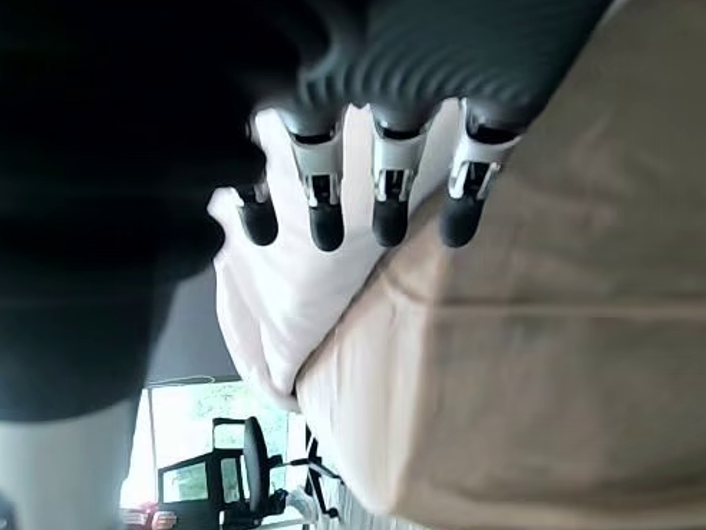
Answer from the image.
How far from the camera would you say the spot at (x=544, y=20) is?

roughly 79 mm

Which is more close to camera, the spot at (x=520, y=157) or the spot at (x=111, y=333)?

the spot at (x=111, y=333)

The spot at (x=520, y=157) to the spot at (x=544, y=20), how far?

roughly 244 mm

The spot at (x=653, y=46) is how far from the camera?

roughly 290 mm

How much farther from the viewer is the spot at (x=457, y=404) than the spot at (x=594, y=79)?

roughly 72 mm

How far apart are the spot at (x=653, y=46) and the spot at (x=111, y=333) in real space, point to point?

roughly 335 mm

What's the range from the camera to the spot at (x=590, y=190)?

roughly 324 mm

